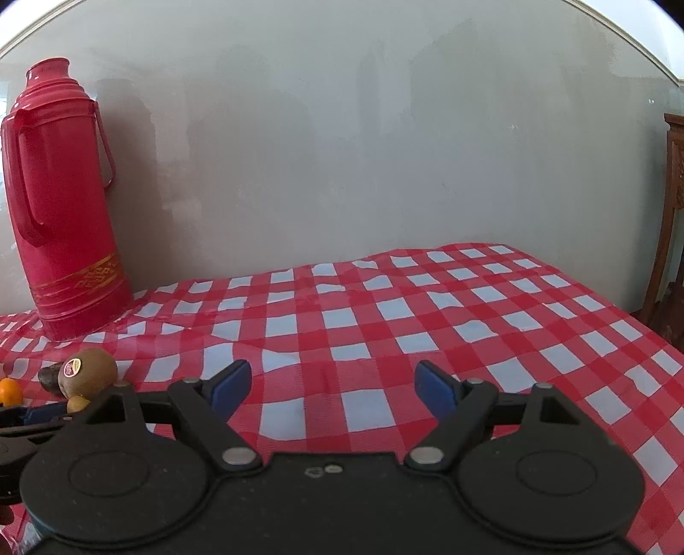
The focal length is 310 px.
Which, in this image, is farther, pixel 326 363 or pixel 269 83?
pixel 269 83

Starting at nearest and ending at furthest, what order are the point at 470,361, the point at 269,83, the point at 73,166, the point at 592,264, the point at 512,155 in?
the point at 470,361 → the point at 73,166 → the point at 269,83 → the point at 512,155 → the point at 592,264

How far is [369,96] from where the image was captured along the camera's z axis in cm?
37.8

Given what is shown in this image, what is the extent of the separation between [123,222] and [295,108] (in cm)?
29.9

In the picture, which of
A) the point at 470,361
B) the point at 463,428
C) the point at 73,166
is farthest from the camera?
the point at 73,166

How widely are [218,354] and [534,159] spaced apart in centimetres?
56.1

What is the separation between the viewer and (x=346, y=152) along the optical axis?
407mm

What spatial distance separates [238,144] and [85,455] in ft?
1.361

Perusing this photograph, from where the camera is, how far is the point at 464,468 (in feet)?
0.165

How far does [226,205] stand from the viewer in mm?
412

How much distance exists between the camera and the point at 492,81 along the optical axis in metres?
0.382

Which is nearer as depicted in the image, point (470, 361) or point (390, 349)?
point (470, 361)

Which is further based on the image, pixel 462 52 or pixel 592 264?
pixel 592 264

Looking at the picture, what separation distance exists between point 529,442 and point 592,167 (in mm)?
697

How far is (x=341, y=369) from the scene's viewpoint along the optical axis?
231 mm

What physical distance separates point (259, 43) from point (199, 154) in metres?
0.178

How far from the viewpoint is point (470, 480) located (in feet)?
0.154

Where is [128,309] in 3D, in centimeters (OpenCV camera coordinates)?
(-26.9, 2.6, 35.6)

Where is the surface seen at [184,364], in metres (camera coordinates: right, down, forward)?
(-0.128, 0.064, 0.247)

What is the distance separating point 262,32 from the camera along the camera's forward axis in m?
0.320

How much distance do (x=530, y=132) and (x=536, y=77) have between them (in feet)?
0.370

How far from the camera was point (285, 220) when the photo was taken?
431mm

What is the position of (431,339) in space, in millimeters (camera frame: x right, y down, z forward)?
(83, 42, 258)
